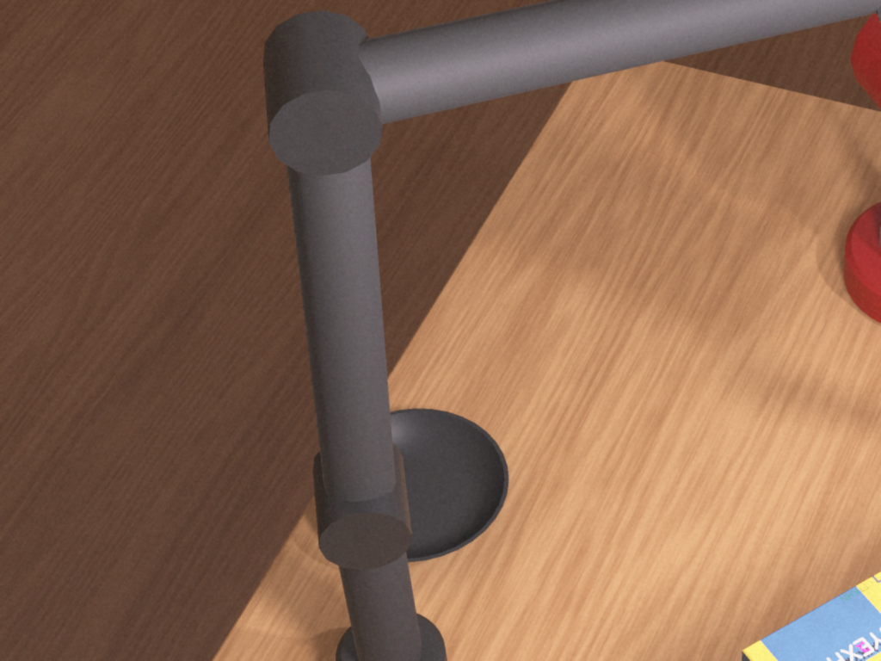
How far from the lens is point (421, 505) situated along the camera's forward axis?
1468mm

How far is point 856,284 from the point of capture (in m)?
1.54

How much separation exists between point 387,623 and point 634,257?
0.42 m

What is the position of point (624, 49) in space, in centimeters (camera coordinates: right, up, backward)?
(8.8, 13.5, -105.9)

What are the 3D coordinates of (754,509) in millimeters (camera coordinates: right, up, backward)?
(206, -117, -1446)

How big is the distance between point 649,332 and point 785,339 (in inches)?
3.73

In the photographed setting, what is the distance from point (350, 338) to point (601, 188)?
582 mm

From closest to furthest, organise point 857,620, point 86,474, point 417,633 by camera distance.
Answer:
point 857,620
point 417,633
point 86,474

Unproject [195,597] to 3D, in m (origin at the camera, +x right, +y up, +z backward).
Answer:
(-0.275, -0.300, -2.473)

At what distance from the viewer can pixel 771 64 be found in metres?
2.99

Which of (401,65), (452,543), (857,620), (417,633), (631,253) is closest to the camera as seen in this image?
(401,65)

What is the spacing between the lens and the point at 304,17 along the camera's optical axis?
1.02 m

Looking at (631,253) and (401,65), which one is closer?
(401,65)

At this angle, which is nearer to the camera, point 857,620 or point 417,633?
point 857,620

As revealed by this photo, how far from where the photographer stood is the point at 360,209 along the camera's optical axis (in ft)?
3.47

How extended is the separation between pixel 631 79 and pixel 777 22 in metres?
0.65

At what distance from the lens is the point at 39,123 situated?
3.04 meters

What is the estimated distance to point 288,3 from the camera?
124.85 inches

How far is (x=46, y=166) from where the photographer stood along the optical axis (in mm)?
2982

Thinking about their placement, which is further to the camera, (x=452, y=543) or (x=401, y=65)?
(x=452, y=543)

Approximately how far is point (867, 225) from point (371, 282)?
1.887 feet

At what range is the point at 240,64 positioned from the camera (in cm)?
308.8

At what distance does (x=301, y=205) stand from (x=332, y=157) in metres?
0.05
